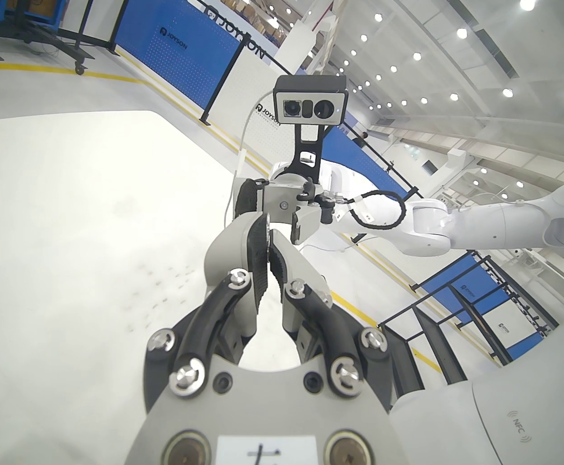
**Which one is deeper in the image, point (45, 131) or point (396, 113)? Reply in plain English.**
Point (396, 113) is the more distant one.

**Guess how far point (199, 180) is from the lens. Reply in plain English.**
51.6 centimeters, roughly.

**Okay, how far behind point (446, 436) does point (127, 141) sit? Reply in plain English.**
Close to 14.6 centimeters.

**From point (299, 31), how far is point (45, 131)? Reply in plain English.**
Just about 583.6 centimeters.

**At what distance from the camera does point (299, 31) appear? Reply in plain English.**
438.2 centimeters or so.

**What's the range from the camera to point (181, 193)? Reply in plain English.**
It's roughly 43.1 centimeters from the lens.

**Estimate the distance that separates point (199, 180) and point (446, 436). Reply in plain English.**
approx 64.9 centimeters

